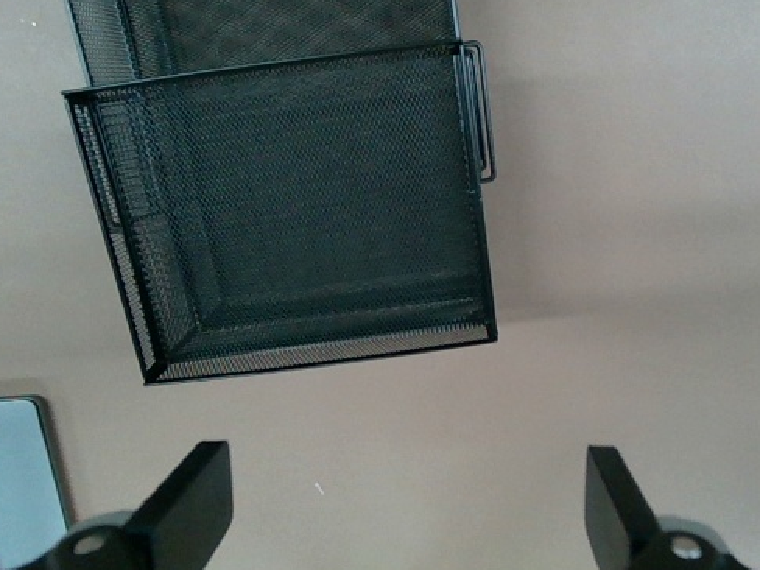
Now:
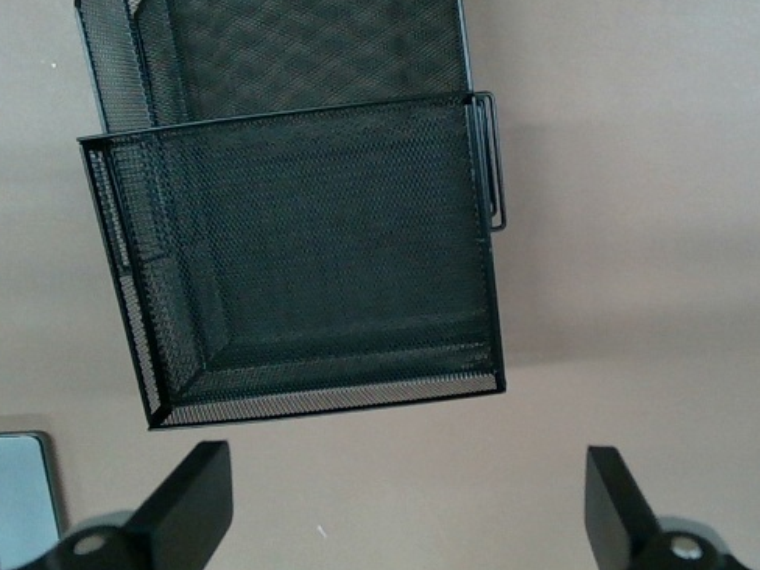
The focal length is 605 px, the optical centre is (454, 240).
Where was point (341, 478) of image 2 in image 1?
[337, 434]
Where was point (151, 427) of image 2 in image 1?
[147, 382]
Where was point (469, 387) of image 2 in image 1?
[461, 337]
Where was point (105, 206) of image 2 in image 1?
[92, 162]
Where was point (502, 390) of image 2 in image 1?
[493, 339]
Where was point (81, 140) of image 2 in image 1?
[66, 94]
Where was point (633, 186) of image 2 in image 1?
[621, 140]
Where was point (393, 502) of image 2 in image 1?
[388, 456]
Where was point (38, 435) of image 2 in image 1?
[34, 399]
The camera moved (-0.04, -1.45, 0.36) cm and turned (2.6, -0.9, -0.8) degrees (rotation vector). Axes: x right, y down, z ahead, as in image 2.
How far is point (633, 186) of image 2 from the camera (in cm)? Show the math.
In image 1: (621, 140)
Lens distortion: small
With the camera's turn undone = (621, 140) rotated by (-2.6, 0.9, 0.8) degrees = (631, 170)
Disparity in y = 170 - 186 = -16 px
Pixels from centre = 170 - 240 = -70 px
Depth = (focal length × move down - pixels from centre × move ahead) / disparity = (605 × (-1.45) - (-70) × 0.36) / (-16) = (-877.25 - (-25.2)) / (-16) = -852.05 / (-16) = 53.3 cm
